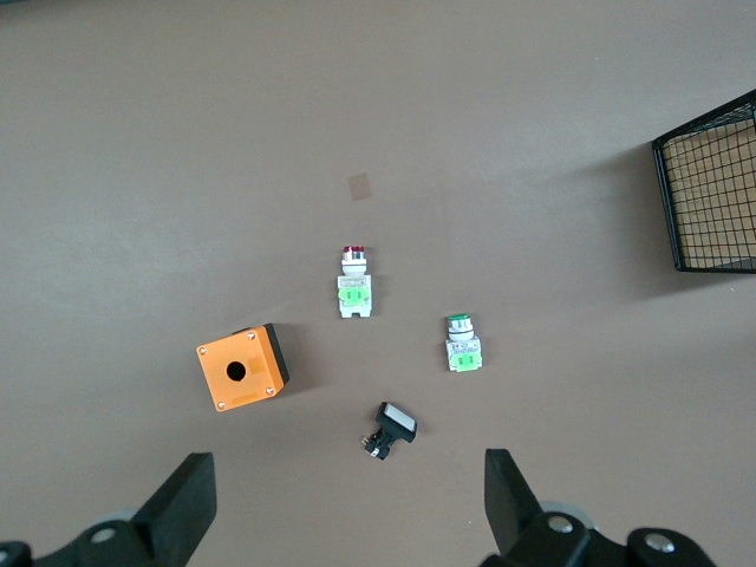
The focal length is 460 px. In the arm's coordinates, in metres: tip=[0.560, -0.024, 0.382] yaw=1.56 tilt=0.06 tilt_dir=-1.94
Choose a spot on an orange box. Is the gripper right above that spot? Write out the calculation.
Orange box: pixel (245, 371)
Where the gripper would land: (391, 318)
Gap right in the image ≈ -0.163 m
Gap up in the image ≈ -0.051 m
Image right, in the arm's axes = (cos(yaw), sin(yaw)) = (cos(1.56), sin(1.56)) = (0.011, 1.000)
Image up, in the arm's axes = (-sin(yaw), cos(yaw)) = (-1.000, 0.011)
Move = gap right · image right + gap up · image up = -0.163 · (0.011, 1.000) + (-0.051) · (-1.000, 0.011) = (0.049, -0.164) m
New position = tip + move = (0.560, -0.024) + (0.049, -0.164) = (0.609, -0.188) m
Distance to move = √(0.049² + (-0.164)²) = 0.171 m
Lined up (within 0.02 m)? 0.171 ≥ 0.02, so no
